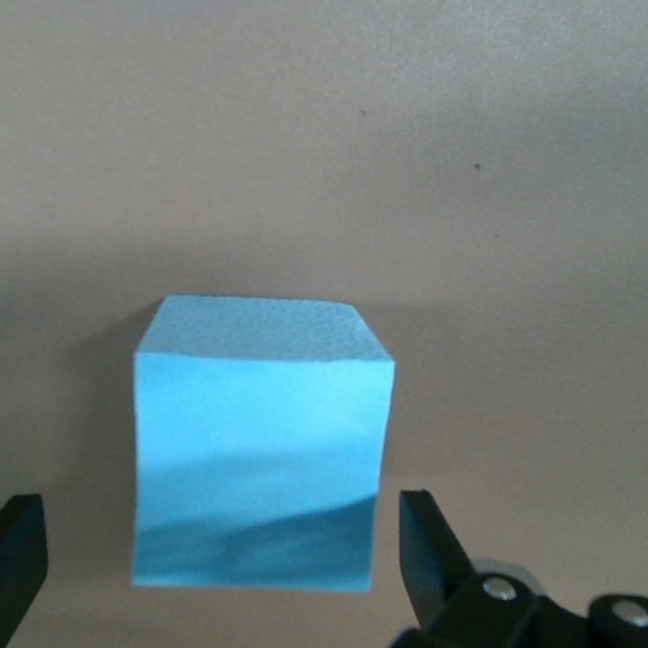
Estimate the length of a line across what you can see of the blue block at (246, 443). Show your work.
True size ≈ 5.7 cm
Endpoints: (135, 440), (383, 447)
Size in pixels = √((383 - 135)² + (447 - 440)²) = 248 px
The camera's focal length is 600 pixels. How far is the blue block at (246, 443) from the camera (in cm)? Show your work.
Distance = focal length × true size / size in pixels = 600 × 5.7 / 248 = 13.8 cm
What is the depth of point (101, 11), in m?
0.17
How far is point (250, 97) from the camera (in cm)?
18.2
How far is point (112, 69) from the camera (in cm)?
17.9
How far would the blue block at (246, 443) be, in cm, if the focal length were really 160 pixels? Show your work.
Distance = focal length × true size / size in pixels = 160 × 5.7 / 248 = 3.7 cm
